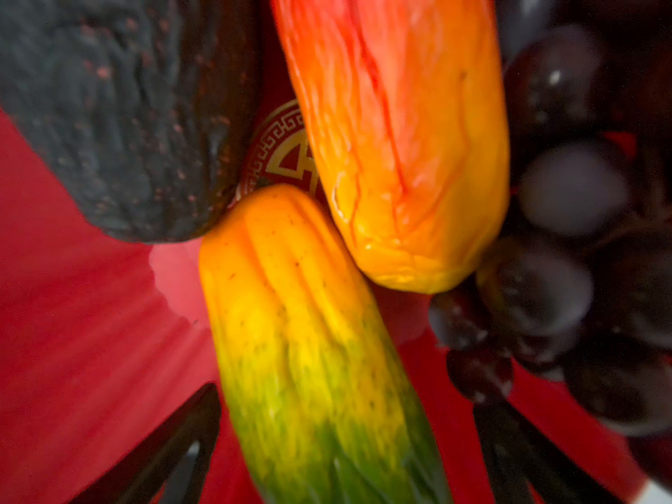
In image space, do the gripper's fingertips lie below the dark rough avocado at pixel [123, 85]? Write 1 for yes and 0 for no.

1

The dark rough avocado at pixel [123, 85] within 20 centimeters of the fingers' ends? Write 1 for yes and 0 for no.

1

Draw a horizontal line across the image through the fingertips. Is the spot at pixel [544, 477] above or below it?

below

